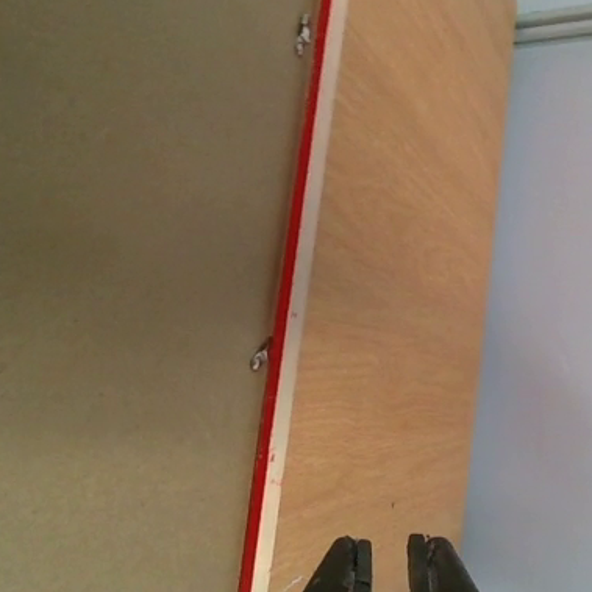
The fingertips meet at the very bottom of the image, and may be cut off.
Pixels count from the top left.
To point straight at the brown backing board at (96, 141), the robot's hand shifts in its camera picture up.
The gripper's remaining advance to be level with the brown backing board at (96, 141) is 151 millimetres.
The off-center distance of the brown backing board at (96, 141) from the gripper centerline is 105 millimetres to the left.
